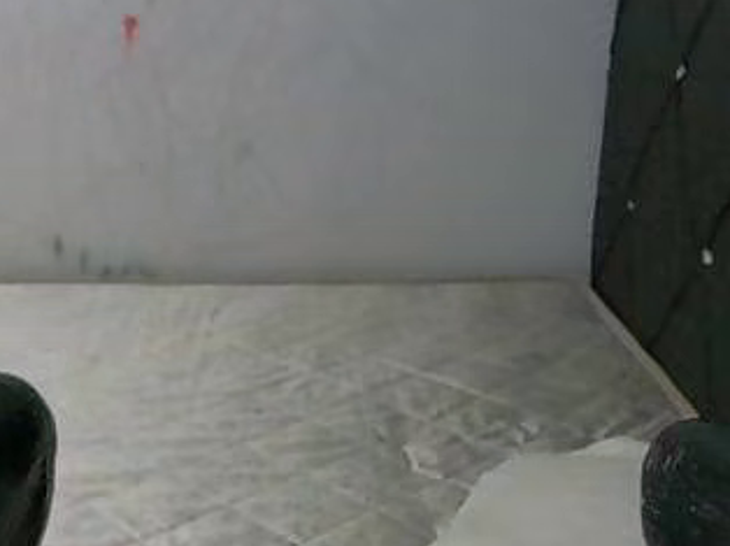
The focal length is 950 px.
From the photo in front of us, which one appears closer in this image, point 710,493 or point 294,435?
point 710,493

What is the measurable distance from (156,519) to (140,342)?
454 millimetres

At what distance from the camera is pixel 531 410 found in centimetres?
106.6

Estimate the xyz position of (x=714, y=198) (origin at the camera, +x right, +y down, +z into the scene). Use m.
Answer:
(0.368, -0.076, 1.042)

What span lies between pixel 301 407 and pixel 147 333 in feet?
1.05

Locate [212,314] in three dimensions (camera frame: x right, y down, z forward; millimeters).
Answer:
(-221, 61, 1352)

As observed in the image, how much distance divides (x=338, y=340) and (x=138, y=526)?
49.8 cm

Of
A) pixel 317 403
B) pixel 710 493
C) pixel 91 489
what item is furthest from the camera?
pixel 317 403

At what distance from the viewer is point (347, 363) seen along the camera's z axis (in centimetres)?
118.8

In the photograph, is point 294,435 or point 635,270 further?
point 635,270

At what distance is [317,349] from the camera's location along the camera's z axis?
4.035 feet

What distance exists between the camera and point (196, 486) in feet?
2.91

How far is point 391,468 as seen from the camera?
3.063 ft

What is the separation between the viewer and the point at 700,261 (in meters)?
1.07

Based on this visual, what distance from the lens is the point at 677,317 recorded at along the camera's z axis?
1.13m

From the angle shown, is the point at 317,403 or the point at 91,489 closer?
the point at 91,489

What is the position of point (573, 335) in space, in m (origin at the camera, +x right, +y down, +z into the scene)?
(0.276, 0.086, 1.284)

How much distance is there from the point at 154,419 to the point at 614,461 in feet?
1.77

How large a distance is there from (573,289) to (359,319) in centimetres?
34.4

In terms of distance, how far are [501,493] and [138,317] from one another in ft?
2.57

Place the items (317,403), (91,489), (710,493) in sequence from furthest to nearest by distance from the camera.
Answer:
1. (317,403)
2. (91,489)
3. (710,493)

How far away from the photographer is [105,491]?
2.868 feet

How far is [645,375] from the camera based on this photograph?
1159mm
